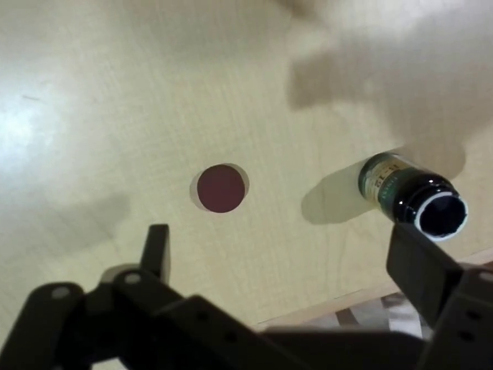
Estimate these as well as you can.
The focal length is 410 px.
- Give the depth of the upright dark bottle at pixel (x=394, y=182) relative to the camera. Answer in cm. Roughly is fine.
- Approximately 30 centimetres.
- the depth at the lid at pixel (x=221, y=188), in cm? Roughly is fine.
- 35 centimetres from the camera.
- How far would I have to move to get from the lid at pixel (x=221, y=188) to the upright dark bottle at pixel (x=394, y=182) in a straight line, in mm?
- Roughly 134 millimetres.
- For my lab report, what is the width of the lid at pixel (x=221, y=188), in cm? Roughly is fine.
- Around 4 centimetres, I'd say.
